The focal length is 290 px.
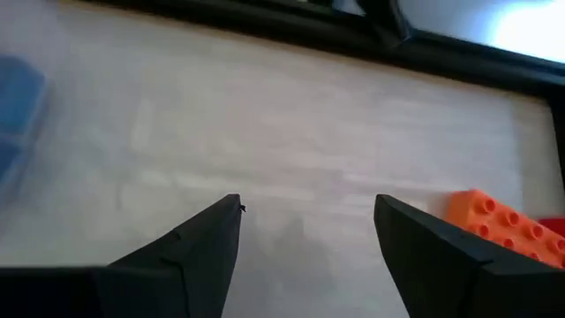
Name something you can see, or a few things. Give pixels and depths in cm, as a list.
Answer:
- orange block (503,224): 16.4 cm

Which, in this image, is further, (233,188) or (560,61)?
(560,61)

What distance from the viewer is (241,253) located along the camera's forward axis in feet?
0.51

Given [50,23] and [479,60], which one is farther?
[479,60]

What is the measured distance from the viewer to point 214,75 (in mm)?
176

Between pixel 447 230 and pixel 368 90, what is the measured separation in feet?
0.45

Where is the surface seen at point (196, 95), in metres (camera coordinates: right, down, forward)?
(-0.050, -0.037, 0.171)

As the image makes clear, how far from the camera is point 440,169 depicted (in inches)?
7.43

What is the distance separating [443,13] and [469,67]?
54mm

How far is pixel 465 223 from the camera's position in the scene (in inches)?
6.36

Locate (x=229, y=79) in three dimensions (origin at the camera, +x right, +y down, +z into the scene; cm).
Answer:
(-3.2, -4.8, 17.7)

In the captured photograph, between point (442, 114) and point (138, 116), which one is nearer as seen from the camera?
point (138, 116)

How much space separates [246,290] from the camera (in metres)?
0.15

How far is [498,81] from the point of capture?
21.0 cm

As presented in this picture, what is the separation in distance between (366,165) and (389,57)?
0.07m

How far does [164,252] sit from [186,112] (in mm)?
119

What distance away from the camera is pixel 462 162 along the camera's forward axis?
193 millimetres

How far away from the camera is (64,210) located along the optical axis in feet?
0.47
